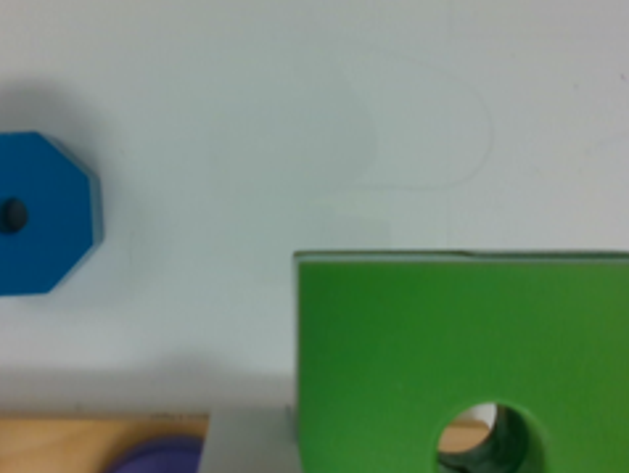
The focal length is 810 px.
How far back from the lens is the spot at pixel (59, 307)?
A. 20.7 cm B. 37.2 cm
B
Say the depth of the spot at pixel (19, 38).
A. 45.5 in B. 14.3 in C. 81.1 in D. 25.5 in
B
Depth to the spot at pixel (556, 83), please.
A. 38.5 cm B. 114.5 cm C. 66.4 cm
A
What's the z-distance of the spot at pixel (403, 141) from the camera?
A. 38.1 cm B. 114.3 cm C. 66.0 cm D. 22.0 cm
A
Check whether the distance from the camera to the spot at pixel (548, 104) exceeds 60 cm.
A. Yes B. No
B
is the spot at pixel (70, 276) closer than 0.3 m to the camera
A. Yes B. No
B
